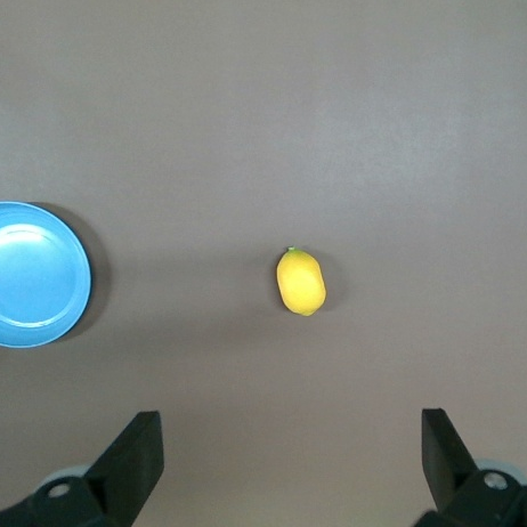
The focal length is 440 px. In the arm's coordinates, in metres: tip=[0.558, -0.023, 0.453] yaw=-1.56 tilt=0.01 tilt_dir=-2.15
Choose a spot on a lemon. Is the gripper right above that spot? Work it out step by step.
Lemon: at (300, 281)
Spot straight below the gripper: (307, 263)
Error right in the image ≈ -0.009 m
Error up in the image ≈ -0.021 m
Image right, in the arm's axes = (cos(yaw), sin(yaw)) = (cos(-1.56), sin(-1.56)) = (0.011, -1.000)
Image up, in the arm's axes = (-sin(yaw), cos(yaw)) = (1.000, 0.011)
Move = error right · image right + error up · image up = -0.009 · (0.011, -1.000) + (-0.021) · (1.000, 0.011) = (-0.021, 0.009) m
New position = tip + move = (0.558, -0.023) + (-0.021, 0.009) = (0.537, -0.014) m
Distance to move = √((-0.021)² + 0.009²) = 0.023 m
Lined up (within 0.02 m)? 0.023 ≥ 0.02, so no
